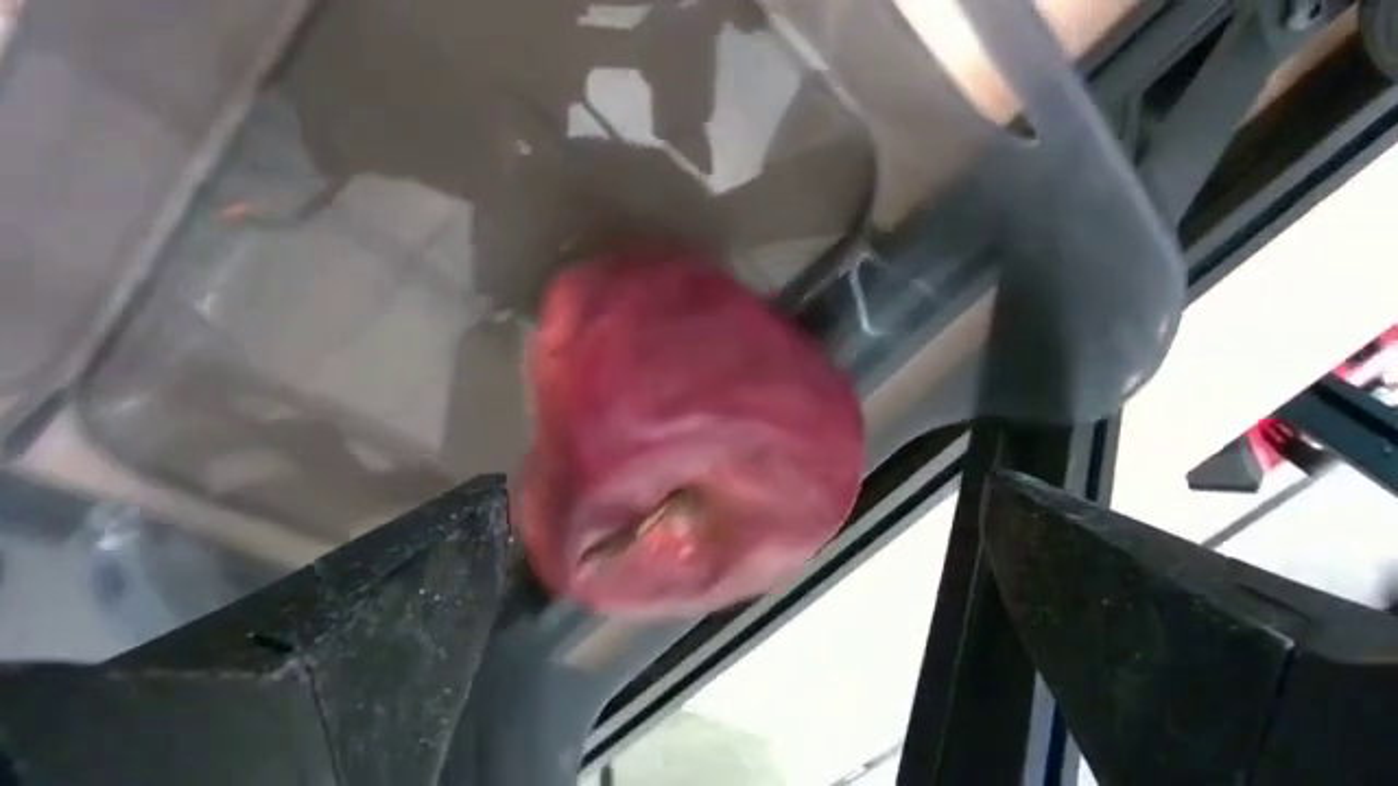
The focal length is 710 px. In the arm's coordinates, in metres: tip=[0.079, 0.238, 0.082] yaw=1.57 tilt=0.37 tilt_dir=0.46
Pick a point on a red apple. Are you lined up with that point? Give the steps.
Red apple: at (689, 461)
Going straight down, the gripper lands at: (752, 480)
Gap right in the image ≈ -0.010 m
Gap up in the image ≈ 0.006 m
Image right, in the arm's axes = (cos(yaw), sin(yaw)) = (cos(1.57), sin(1.57)) = (0.001, 1.000)
Image up, in the arm's axes = (-sin(yaw), cos(yaw)) = (-1.000, 0.001)
Move = gap right × image right + gap up × image up = -0.010 × (0.001, 1.000) + 0.006 × (-1.000, 0.001) = (-0.006, -0.010) m
Target = tip + move = (0.079, 0.238) + (-0.006, -0.010) = (0.073, 0.228) m
Distance to move = √((-0.006)² + (-0.010)²) = 0.012 m
Lined up (within 0.02 m)? 0.012 < 0.02, so yes
